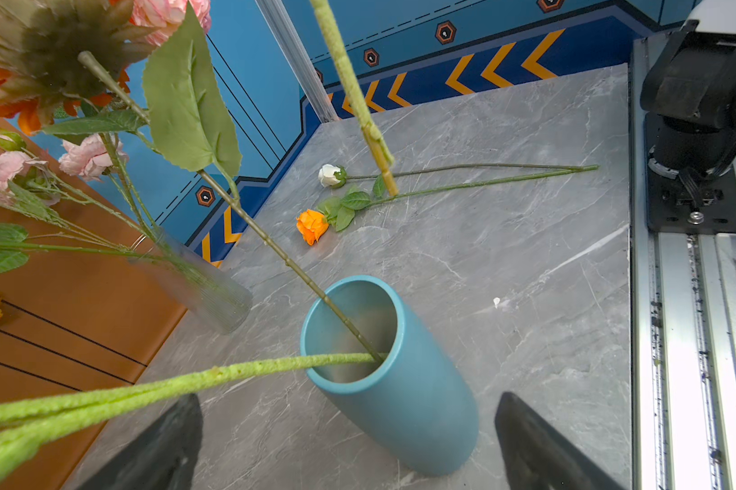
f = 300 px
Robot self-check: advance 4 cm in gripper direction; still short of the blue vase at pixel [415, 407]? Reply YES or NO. YES
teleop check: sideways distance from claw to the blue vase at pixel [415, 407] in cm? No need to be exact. From here, 4 cm to the right.
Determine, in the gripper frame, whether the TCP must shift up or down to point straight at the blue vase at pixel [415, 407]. Shift down.
